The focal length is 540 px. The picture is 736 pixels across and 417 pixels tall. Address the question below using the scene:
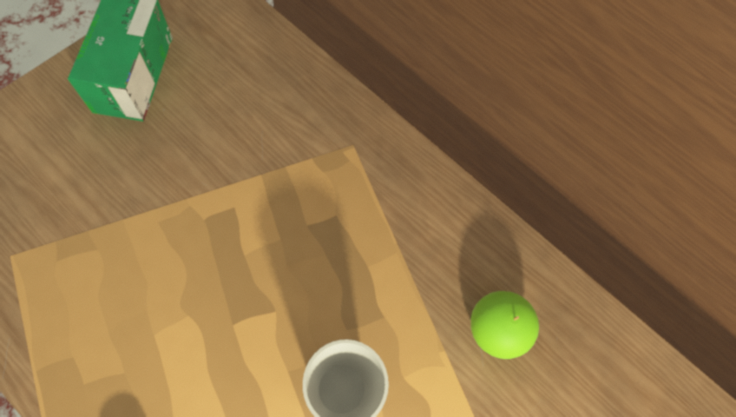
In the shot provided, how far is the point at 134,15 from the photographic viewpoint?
2.138 ft

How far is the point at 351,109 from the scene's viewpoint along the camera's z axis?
717mm

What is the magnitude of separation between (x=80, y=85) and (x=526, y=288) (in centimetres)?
57.7

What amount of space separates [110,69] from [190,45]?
0.14 meters

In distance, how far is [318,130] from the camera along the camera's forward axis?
0.70m

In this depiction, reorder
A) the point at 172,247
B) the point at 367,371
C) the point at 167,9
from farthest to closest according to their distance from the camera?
the point at 167,9 → the point at 172,247 → the point at 367,371

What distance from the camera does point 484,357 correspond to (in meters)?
0.61

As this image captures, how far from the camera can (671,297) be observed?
76.8cm

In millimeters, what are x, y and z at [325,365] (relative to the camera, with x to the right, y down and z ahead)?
(-44, 163, 558)

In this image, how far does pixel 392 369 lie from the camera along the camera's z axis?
0.60 m

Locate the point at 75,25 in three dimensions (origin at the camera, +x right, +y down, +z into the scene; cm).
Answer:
(-91.1, -56.8, 167.1)

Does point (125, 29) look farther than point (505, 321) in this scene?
Yes

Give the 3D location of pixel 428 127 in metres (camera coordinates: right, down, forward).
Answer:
(0.104, -0.139, 0.923)

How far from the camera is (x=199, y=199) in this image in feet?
2.14

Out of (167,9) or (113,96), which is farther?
(167,9)

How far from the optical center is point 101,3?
65.4 centimetres

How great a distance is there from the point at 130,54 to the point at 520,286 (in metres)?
0.54

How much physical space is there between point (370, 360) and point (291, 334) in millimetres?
120

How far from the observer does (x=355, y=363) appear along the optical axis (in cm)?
56.6

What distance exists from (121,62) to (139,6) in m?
0.08

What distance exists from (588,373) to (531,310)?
118mm

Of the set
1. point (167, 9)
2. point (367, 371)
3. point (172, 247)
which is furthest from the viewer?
point (167, 9)
